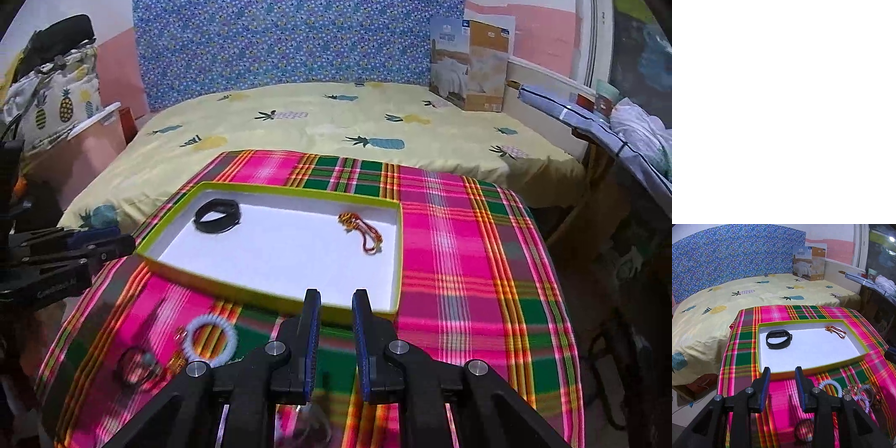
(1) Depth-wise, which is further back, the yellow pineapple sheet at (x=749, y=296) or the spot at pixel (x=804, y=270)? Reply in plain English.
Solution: My answer is the spot at pixel (x=804, y=270).
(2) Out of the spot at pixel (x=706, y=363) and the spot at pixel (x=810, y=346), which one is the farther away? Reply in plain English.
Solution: The spot at pixel (x=706, y=363) is more distant.
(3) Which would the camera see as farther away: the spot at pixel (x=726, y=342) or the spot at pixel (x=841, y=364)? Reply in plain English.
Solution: The spot at pixel (x=726, y=342) is the farther one.
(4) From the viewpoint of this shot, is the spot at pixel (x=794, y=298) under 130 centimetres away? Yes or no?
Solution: Yes.
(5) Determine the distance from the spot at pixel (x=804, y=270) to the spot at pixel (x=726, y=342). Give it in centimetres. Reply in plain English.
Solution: 140.4 centimetres or so.
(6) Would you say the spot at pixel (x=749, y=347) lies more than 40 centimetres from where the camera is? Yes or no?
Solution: No.
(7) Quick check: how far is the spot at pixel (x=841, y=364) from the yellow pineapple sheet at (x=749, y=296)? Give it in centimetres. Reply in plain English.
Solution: Around 73.3 centimetres.
